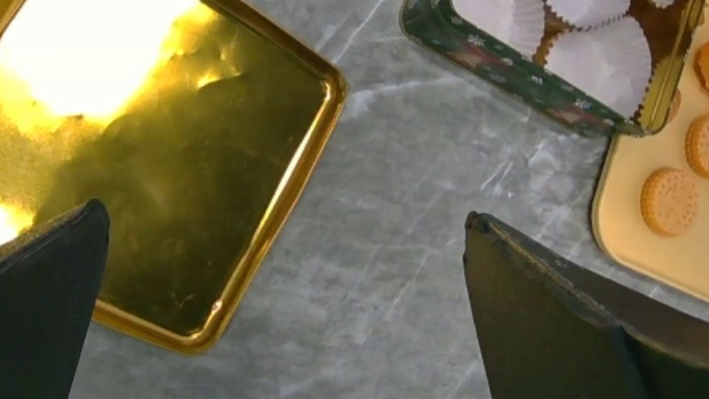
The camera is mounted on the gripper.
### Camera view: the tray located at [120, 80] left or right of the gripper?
Going by the photo, left.

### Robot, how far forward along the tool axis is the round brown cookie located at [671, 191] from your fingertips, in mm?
176 mm from the fingertips.

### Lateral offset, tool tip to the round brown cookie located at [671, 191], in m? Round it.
0.26 m to the right.

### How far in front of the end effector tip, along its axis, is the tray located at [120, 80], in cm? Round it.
About 15 cm.

